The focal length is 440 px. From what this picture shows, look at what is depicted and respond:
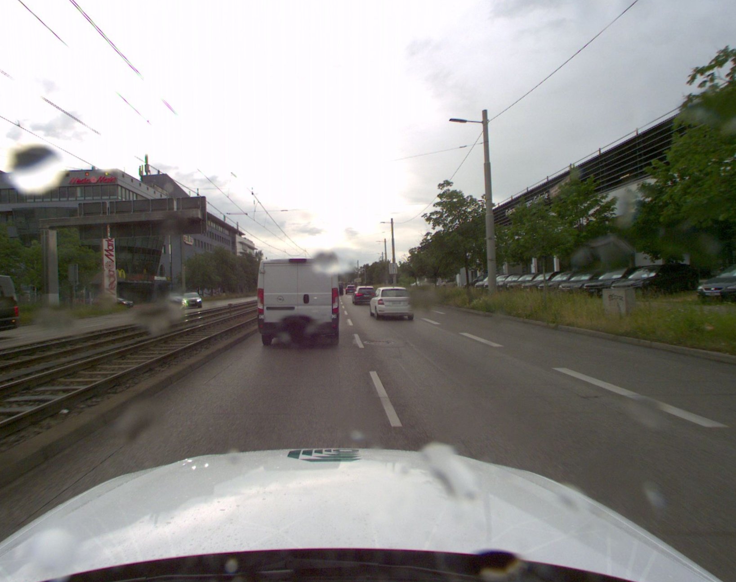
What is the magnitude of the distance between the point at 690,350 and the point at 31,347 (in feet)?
53.1

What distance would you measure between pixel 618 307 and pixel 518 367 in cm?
718

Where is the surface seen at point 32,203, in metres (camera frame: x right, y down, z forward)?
(-52.09, -13.35, 61.43)

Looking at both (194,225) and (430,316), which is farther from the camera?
(194,225)

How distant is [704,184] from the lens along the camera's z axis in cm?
979

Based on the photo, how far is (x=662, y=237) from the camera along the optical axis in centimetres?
2485

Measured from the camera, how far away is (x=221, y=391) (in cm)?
630

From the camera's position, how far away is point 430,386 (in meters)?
6.90

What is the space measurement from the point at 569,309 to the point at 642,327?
14.4ft

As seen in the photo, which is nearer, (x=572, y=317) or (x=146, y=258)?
(x=572, y=317)

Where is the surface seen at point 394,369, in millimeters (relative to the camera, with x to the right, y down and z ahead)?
(437, 1406, 8097)

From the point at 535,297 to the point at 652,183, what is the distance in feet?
37.1

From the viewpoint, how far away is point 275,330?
9880mm

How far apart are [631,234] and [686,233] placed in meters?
2.51

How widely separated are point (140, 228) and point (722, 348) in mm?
32530

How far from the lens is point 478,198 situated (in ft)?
98.6

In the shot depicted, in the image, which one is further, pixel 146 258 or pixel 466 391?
pixel 146 258

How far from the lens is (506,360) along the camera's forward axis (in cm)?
921

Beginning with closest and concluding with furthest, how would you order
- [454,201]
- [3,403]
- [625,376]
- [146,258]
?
[3,403] < [625,376] < [454,201] < [146,258]

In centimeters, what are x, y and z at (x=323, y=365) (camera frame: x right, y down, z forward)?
(-92, 142, 846)

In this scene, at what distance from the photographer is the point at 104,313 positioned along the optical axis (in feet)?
116

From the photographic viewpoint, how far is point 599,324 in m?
13.5

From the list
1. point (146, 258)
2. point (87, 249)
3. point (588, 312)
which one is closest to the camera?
point (588, 312)
